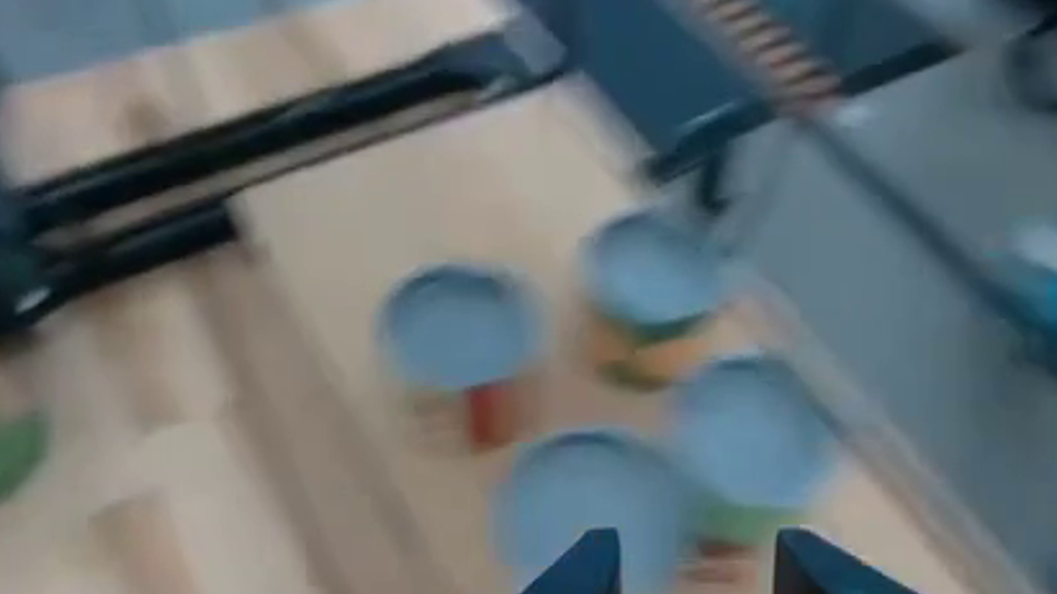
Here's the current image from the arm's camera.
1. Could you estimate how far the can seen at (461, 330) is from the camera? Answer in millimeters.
350
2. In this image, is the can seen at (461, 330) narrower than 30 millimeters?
No
